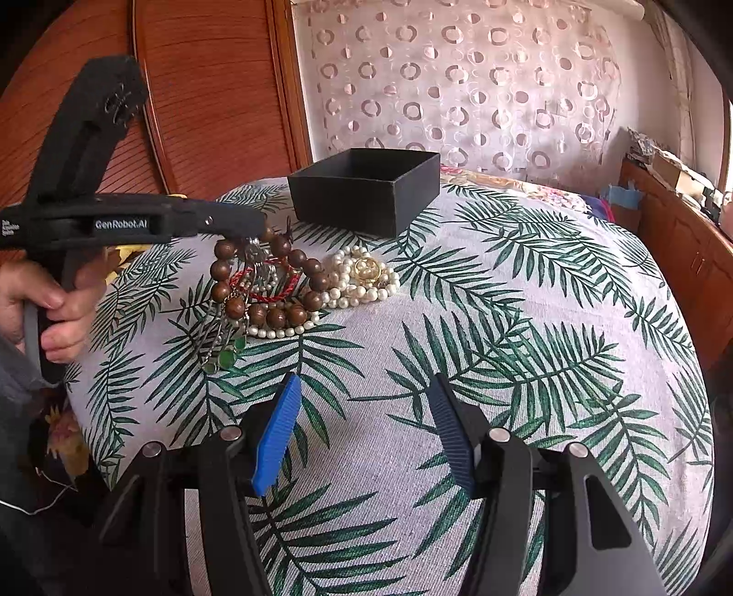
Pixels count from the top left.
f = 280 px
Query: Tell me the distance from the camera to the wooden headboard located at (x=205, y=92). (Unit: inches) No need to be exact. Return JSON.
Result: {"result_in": 27}
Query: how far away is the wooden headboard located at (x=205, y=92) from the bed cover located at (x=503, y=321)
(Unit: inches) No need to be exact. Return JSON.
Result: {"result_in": 47}
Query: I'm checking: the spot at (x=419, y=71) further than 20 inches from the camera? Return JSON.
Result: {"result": true}
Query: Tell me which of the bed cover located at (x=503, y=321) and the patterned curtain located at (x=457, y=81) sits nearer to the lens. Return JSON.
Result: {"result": "bed cover"}
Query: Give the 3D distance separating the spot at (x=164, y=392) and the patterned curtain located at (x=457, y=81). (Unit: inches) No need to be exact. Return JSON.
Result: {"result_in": 86}
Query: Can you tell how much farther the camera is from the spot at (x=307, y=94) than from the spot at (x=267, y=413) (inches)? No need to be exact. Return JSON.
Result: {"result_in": 68}
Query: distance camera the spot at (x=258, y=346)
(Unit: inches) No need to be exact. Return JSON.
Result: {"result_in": 7}
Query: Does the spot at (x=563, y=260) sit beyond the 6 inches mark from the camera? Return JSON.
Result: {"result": true}
